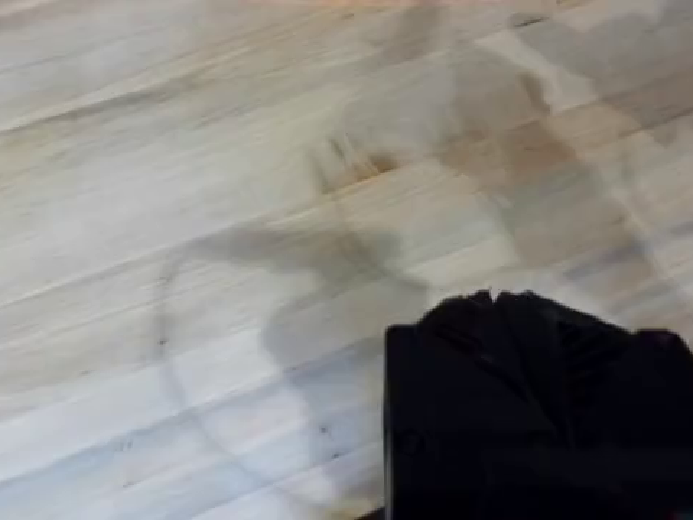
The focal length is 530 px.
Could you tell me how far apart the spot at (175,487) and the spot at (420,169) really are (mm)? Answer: roughly 359 mm
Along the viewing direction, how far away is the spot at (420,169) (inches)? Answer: roughly 19.3 in
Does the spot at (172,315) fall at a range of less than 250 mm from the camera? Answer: no
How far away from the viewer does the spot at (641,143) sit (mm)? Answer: roughly 512 mm
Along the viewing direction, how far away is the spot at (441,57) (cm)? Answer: roughly 49.6 cm
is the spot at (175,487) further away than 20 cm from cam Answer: yes
